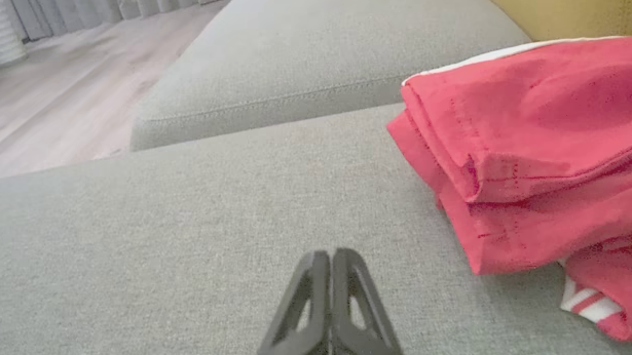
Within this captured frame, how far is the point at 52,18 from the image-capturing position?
12.877 ft

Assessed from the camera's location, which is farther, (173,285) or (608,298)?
(173,285)

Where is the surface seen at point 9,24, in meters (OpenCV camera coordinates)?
(-1.935, -0.966, 3.297)

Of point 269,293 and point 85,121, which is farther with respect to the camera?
point 85,121

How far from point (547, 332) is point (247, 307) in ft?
0.428

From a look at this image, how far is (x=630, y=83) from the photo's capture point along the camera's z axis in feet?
0.740

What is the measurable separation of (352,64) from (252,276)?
453mm

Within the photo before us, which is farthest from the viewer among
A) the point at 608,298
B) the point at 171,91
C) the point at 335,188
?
the point at 171,91

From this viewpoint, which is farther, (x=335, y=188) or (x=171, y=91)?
(x=171, y=91)

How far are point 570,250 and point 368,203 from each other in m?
0.121

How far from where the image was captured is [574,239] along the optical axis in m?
0.190

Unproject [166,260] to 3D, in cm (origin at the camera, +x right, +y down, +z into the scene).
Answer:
(-8.3, 4.6, 28.0)

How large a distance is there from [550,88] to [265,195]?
0.173 meters

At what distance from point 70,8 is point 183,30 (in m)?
1.381

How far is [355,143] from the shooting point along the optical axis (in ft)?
1.220

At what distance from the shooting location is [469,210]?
206 mm

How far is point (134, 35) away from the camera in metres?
3.231

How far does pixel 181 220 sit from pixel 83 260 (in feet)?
0.200

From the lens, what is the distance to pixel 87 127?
181.5 centimetres

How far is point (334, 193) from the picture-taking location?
308mm

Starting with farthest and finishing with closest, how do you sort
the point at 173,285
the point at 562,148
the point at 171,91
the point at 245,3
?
the point at 245,3 > the point at 171,91 > the point at 173,285 > the point at 562,148

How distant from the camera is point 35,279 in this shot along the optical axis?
0.291 meters

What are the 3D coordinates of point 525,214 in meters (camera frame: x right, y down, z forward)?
(0.084, 0.015, 0.201)
